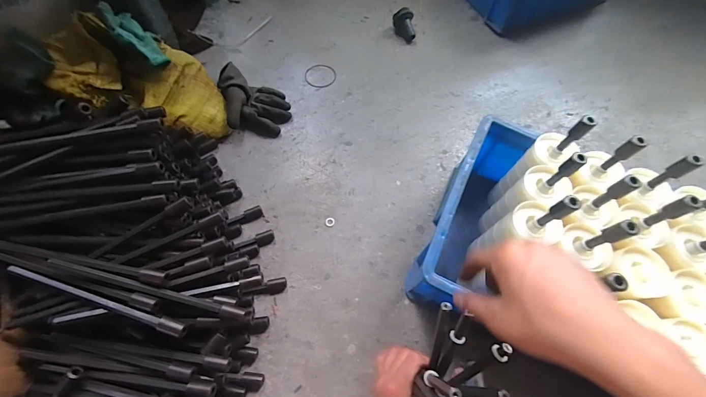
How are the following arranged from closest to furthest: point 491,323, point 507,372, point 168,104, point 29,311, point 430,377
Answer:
point 491,323 < point 430,377 < point 29,311 < point 507,372 < point 168,104

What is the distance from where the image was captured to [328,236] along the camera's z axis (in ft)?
1.815

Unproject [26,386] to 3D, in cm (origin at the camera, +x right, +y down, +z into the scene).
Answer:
(-41.3, 23.8, 39.1)

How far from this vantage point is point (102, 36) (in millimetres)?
529

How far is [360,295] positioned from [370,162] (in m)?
0.260

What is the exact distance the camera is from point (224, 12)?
809 mm

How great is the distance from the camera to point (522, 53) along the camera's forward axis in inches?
31.11

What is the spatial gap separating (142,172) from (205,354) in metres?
0.253

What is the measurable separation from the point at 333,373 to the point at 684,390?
1.287 feet

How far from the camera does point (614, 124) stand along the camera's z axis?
0.689m

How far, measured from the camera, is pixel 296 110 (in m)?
0.672

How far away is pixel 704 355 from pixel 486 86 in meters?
0.593

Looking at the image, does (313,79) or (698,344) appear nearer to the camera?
(698,344)

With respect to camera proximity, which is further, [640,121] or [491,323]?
[640,121]

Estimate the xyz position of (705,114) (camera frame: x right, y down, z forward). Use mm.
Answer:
(824, -197, 722)

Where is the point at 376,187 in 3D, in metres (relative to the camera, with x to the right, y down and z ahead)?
(0.046, -0.021, 0.596)

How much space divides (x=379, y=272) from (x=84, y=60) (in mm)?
632

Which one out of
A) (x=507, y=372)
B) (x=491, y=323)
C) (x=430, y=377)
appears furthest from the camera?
(x=507, y=372)

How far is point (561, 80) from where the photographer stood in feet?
2.464

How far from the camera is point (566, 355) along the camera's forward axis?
19.9 centimetres

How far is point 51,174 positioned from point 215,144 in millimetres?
251

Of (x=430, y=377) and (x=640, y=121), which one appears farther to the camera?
(x=640, y=121)

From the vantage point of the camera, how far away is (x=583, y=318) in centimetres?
19.7
